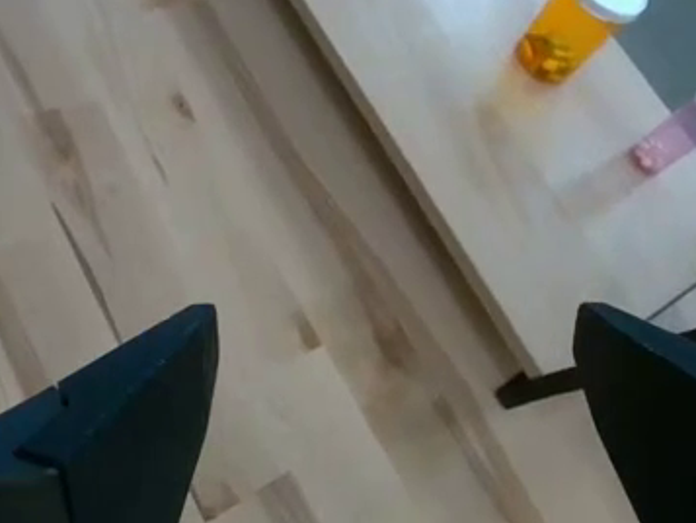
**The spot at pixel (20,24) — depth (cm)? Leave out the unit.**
34.3

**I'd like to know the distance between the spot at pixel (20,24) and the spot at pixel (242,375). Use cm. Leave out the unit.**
23.1

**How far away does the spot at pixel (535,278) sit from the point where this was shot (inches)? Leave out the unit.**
12.7

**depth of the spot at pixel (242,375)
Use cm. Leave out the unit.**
30.7

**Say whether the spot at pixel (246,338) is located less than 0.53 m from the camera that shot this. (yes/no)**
Yes

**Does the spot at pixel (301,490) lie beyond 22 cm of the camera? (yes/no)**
Yes

